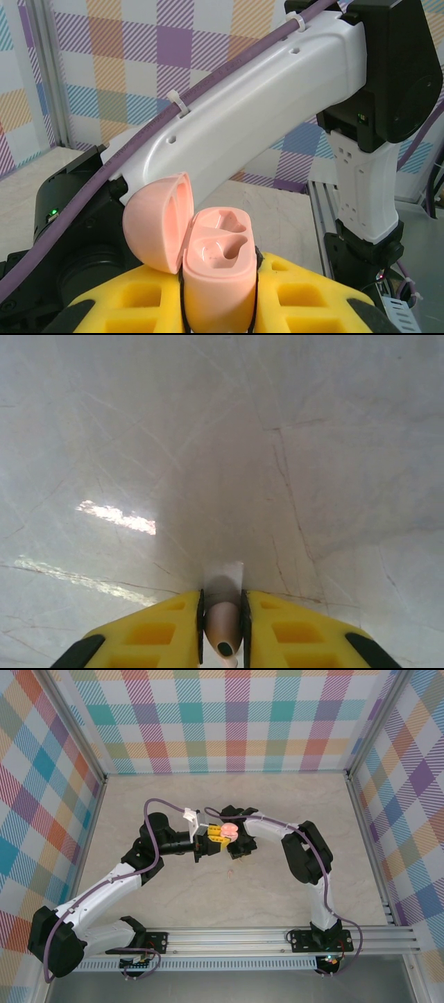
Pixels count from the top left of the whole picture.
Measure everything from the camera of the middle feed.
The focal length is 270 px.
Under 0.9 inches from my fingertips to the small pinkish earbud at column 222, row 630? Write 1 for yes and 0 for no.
1

